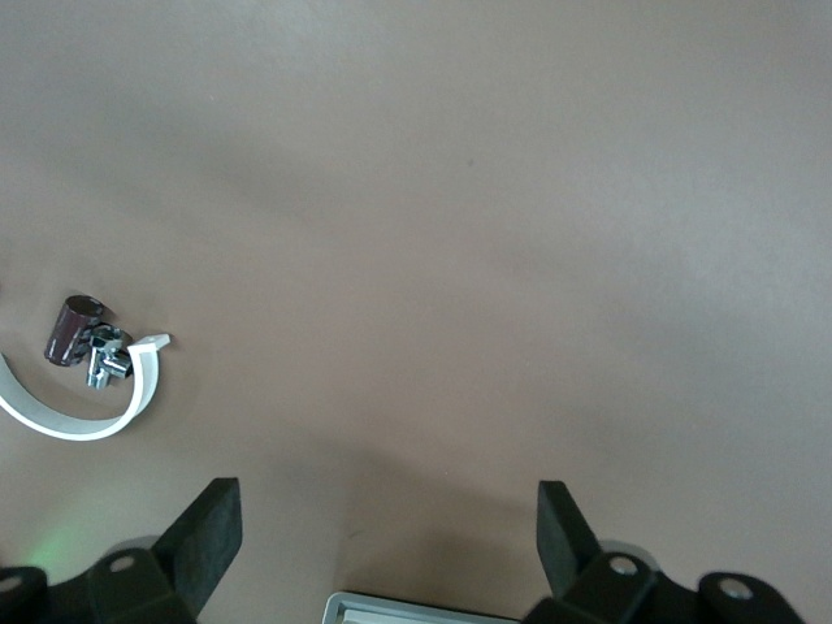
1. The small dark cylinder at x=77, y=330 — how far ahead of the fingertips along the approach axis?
27.0 cm forward.
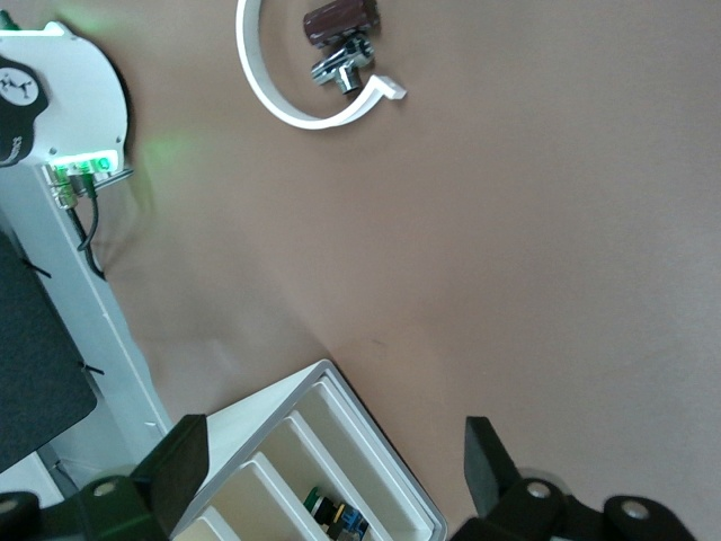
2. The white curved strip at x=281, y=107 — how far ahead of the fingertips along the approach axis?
28.6 cm forward.
